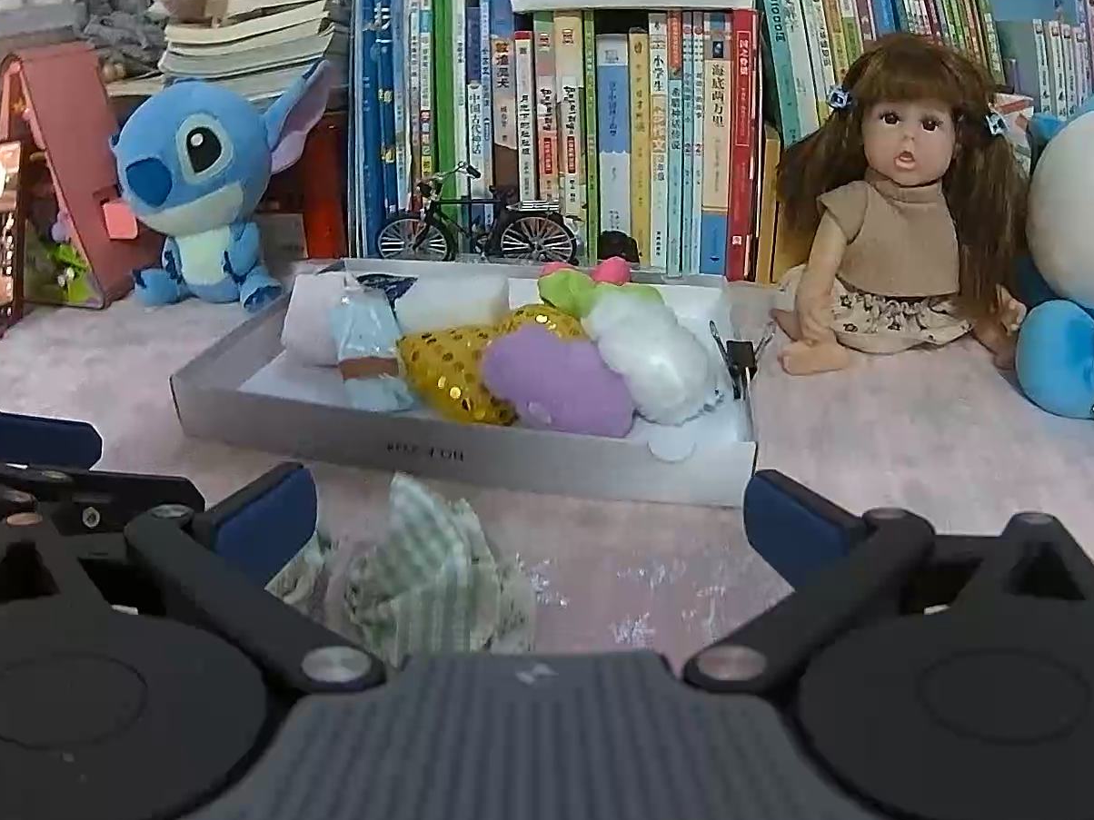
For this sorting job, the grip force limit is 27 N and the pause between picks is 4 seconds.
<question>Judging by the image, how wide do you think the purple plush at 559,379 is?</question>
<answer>0.078 m</answer>
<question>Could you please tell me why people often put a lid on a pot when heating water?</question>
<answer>A lid keeps the heat in, so the water warms up faster.</answer>
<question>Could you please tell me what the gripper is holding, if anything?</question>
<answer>Nothing; the jaws are open.</answer>
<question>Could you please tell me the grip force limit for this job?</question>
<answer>The grip force limit is 27 N.</answer>
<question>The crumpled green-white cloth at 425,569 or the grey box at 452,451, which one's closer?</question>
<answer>The crumpled green-white cloth</answer>
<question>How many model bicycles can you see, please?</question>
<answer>One.</answer>
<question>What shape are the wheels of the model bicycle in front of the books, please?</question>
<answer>Round.</answer>
